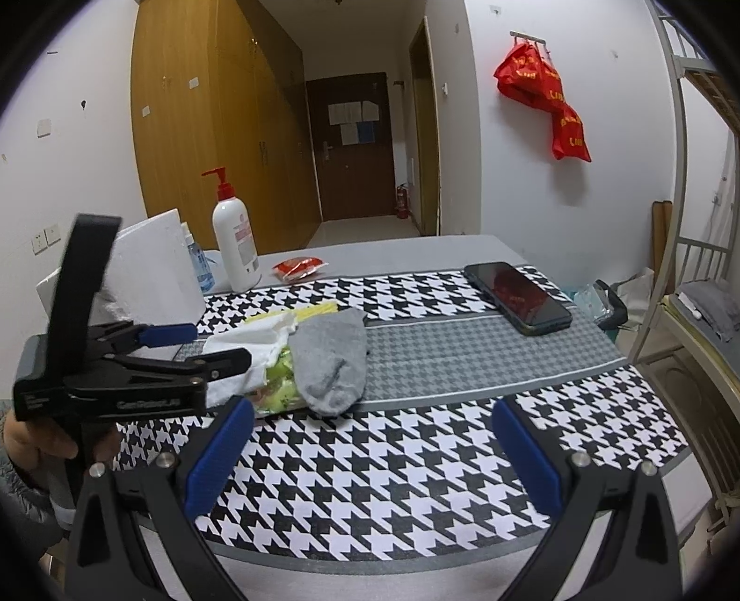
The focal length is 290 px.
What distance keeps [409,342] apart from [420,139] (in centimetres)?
267.6

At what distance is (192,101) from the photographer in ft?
3.29

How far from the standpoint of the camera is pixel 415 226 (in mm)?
3262

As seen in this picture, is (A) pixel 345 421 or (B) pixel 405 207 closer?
(A) pixel 345 421

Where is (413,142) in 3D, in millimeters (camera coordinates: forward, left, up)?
(2685, -456, 1676)

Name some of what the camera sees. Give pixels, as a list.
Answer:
- small clear spray bottle [201,264]

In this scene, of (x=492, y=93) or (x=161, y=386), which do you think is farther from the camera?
(x=492, y=93)

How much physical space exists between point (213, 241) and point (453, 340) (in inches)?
60.07

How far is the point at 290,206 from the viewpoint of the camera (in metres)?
2.46

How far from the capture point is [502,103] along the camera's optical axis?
37.88 inches

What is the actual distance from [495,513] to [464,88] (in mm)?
1581

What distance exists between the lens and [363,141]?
3337mm

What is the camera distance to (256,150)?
1.67m

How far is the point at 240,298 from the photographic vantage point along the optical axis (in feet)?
1.33

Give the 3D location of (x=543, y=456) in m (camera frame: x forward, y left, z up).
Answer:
(0.065, -0.052, -0.046)

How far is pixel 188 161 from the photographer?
1172 mm

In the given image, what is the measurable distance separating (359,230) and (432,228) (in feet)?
2.99

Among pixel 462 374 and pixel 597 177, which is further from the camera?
pixel 597 177
